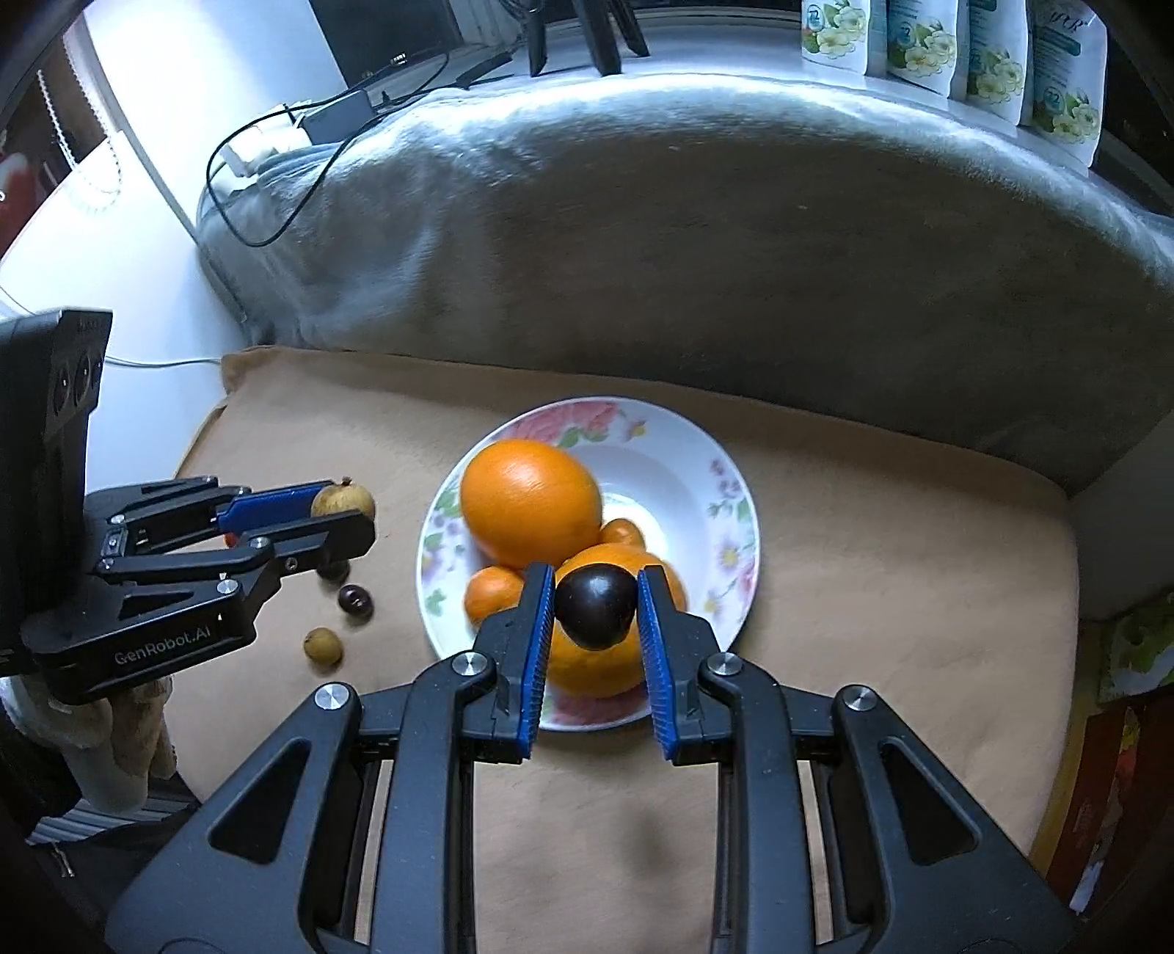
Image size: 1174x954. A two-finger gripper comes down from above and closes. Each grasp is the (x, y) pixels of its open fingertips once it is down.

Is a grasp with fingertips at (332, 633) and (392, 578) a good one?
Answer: No

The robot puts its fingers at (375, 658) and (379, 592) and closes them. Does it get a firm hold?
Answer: No

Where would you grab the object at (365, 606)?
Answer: [[355, 633], [363, 575]]

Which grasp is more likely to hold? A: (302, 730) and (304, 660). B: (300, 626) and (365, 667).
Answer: B

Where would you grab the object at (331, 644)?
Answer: [[323, 680], [335, 616]]

